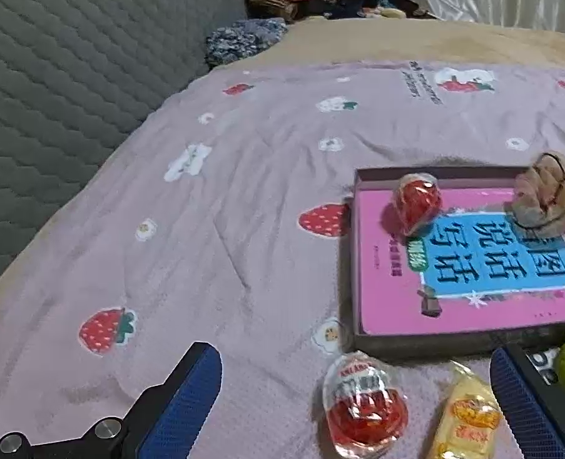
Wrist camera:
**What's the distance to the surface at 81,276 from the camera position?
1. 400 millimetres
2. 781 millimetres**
1.

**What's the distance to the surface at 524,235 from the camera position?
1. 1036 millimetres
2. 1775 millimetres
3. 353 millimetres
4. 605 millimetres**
3.

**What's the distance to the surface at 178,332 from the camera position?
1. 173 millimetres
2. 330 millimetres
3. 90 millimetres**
2.

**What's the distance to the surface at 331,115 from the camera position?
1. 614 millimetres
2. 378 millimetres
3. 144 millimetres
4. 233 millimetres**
1.

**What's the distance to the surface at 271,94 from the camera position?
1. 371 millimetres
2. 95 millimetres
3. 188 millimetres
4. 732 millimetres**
4.

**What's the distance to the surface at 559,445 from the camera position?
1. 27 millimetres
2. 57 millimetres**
2.

